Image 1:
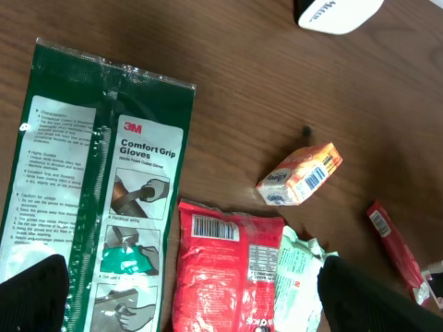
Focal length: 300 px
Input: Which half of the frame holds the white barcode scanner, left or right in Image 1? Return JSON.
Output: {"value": "right"}
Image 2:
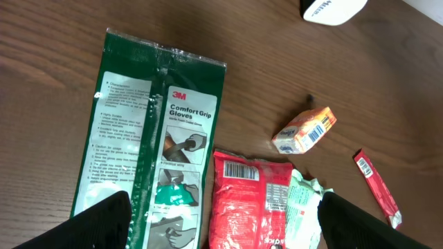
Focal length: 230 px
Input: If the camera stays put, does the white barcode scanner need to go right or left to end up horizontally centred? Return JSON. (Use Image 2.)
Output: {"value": "left"}
